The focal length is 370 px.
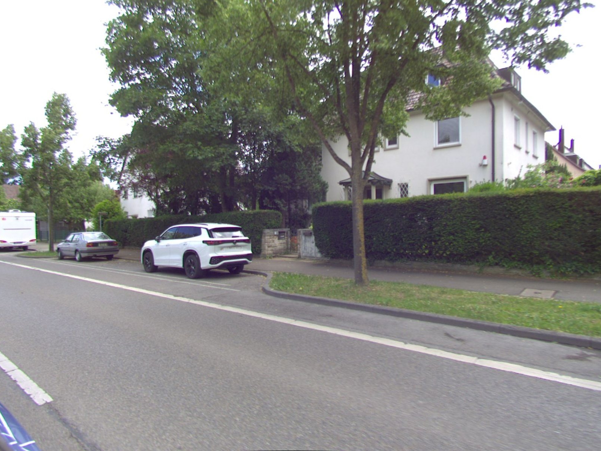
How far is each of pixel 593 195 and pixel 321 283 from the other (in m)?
6.18

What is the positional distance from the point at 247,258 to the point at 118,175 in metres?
15.8

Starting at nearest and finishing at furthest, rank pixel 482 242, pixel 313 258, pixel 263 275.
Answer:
1. pixel 482 242
2. pixel 263 275
3. pixel 313 258

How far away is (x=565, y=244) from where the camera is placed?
8527 millimetres

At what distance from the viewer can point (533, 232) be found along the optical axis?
885cm

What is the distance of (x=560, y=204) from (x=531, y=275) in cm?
182

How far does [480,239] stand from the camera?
9698mm

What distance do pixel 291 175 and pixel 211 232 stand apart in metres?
7.24

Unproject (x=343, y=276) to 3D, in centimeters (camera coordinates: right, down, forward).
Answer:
(122, 142, 1064)

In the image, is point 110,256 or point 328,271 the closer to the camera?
point 328,271

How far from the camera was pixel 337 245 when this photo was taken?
12.8 m

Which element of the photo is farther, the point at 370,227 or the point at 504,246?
the point at 370,227

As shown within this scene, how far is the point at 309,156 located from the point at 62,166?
50.0 feet

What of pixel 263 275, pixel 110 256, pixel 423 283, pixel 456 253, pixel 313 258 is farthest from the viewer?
pixel 110 256

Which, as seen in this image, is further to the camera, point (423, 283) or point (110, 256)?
point (110, 256)

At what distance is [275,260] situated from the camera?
15.4 metres

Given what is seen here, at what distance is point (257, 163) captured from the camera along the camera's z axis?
1628cm

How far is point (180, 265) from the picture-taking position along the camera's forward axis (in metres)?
11.6

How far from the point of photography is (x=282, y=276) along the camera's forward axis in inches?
439

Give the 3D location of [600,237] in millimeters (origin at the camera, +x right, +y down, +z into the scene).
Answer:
(6381, 252, 8097)

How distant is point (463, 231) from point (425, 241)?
1.10m

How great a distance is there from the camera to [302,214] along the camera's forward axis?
2352 cm

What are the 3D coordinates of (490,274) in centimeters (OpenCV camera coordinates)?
(492, 123, 980)
